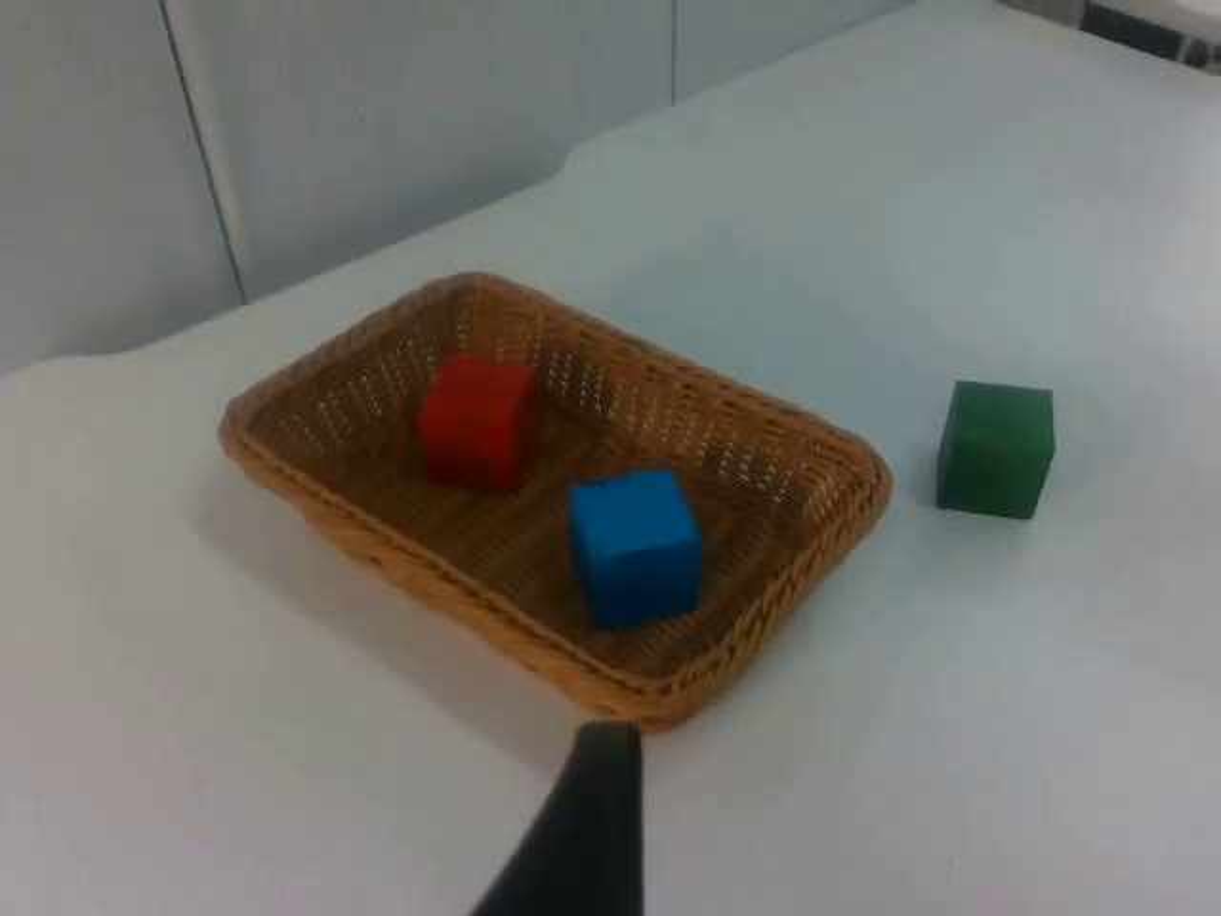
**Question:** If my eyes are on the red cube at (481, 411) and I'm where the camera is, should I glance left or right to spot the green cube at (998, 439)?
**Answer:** Right.

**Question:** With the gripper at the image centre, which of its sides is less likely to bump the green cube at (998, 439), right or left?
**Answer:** Left.

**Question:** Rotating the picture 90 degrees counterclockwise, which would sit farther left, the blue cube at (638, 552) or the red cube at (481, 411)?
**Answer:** The red cube.

